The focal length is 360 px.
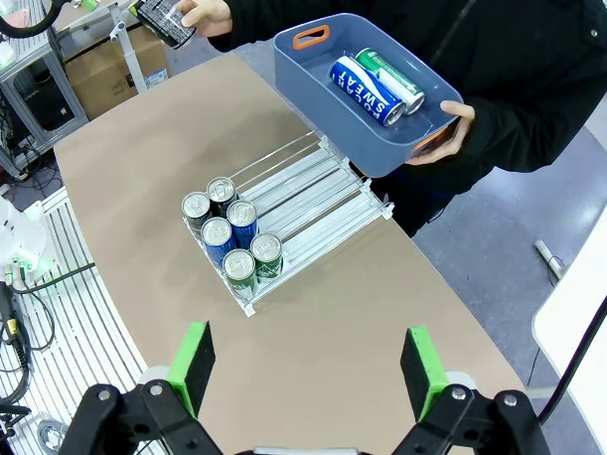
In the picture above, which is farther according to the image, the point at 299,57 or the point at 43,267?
the point at 43,267

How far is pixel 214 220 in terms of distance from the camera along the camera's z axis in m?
0.586

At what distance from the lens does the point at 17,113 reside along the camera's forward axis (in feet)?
4.383

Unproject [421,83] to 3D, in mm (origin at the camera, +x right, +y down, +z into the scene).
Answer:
(198, -241, 546)

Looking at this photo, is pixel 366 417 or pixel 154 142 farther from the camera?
pixel 154 142

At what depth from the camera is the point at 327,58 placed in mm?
609

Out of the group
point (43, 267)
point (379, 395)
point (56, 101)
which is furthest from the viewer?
point (56, 101)

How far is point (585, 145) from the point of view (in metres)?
2.246

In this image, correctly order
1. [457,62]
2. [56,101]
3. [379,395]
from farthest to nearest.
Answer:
[56,101] → [379,395] → [457,62]

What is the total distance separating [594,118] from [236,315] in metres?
3.552

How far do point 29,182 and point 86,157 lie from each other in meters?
1.376

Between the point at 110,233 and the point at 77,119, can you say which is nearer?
the point at 110,233

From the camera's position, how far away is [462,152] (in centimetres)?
53.6

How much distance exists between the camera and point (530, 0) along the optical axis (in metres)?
0.412

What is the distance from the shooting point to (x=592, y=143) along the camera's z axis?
227.6cm

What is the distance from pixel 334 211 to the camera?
768mm

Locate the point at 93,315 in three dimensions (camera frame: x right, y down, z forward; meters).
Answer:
(-0.515, 0.214, 0.757)

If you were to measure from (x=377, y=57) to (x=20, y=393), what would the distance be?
1108mm

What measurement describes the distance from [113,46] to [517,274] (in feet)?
8.546

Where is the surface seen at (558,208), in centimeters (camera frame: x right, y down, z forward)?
(168.7, -13.6, 194.2)

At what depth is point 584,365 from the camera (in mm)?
655

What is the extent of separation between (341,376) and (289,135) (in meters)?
0.556

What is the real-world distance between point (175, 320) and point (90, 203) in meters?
0.357
